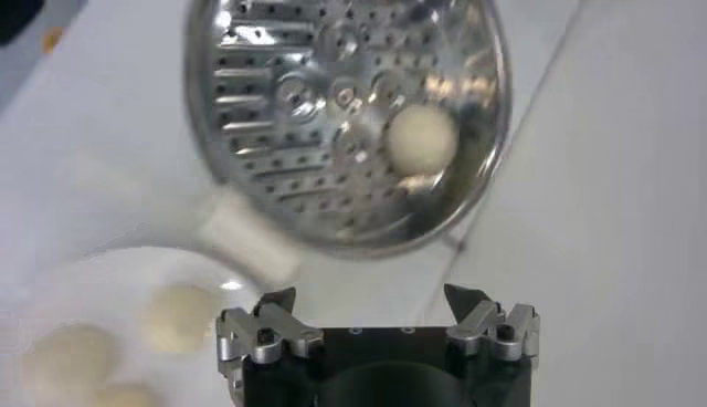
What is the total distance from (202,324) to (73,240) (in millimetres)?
172

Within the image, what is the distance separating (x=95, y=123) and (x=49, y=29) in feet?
1.907

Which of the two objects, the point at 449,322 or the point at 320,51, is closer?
the point at 320,51

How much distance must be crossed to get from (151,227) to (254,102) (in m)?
0.218

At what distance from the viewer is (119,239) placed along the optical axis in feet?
1.370

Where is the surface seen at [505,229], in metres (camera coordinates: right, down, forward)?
(0.263, 0.034, 0.642)

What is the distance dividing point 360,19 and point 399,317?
422 mm

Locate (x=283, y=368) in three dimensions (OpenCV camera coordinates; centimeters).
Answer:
(-2.8, 6.0, 13.8)

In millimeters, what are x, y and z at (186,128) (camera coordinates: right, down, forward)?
(-207, -99, 440)

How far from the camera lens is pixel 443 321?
60.3cm

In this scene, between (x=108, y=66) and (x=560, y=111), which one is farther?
(x=560, y=111)

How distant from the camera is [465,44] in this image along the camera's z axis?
37.9 cm

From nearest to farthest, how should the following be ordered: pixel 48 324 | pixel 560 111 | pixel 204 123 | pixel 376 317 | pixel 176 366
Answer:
pixel 204 123 < pixel 48 324 < pixel 176 366 < pixel 376 317 < pixel 560 111

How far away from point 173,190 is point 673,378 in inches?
43.90

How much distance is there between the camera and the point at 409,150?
1.172ft

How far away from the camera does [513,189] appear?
2.072 ft

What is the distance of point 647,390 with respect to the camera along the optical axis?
80.7cm

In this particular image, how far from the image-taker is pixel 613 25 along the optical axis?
0.648 metres

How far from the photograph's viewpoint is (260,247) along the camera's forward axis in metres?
0.289

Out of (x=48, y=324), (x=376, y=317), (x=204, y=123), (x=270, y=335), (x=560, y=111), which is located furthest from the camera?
(x=560, y=111)

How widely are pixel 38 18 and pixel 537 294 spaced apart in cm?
114.9

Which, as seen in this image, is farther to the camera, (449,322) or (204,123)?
(449,322)

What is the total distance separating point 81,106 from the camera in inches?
15.63
